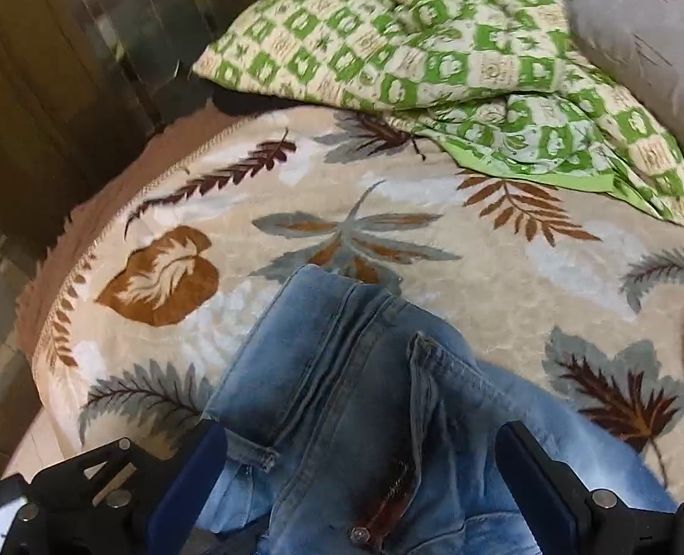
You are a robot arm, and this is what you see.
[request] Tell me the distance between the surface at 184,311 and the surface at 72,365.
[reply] 16.0 cm
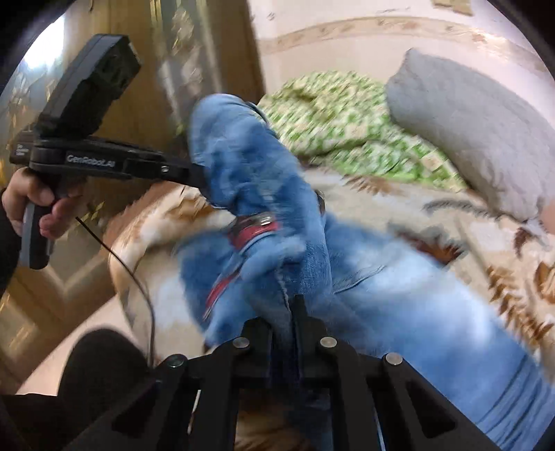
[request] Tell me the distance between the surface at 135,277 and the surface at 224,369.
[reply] 31.6 cm
